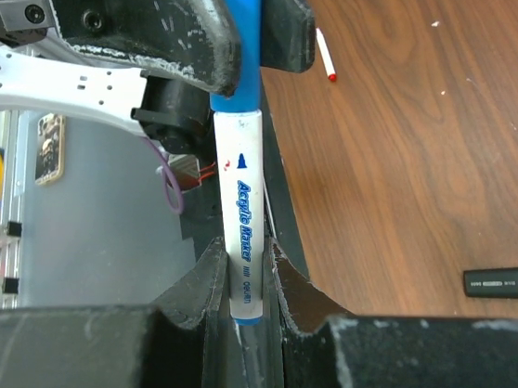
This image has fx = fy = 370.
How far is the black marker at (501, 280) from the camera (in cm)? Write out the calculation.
Real size ≈ 2.5 cm
Opposite edges: (501, 268), (501, 297)
Apparent size = 297 - 268 = 29 px
Depth = focal length · real size / apparent size = 370 · 2.5 / 29 = 31.9 cm
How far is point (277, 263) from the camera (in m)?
0.107
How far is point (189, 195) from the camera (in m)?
0.515
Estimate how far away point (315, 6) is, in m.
0.497
